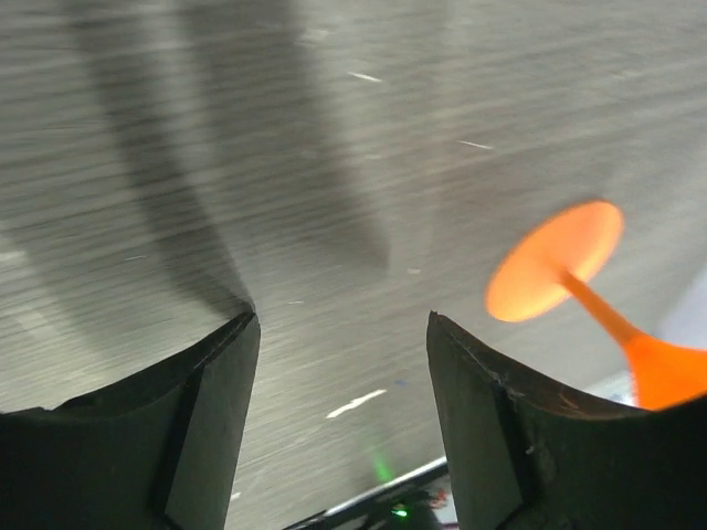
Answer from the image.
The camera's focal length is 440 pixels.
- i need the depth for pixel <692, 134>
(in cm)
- about 18.4cm
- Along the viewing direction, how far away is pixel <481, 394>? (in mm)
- about 91mm
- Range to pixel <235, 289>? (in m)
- about 0.140m
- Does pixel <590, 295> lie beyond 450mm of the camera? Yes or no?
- no
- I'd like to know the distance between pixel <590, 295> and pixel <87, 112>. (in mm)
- about 204mm
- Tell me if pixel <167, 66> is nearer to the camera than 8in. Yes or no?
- yes
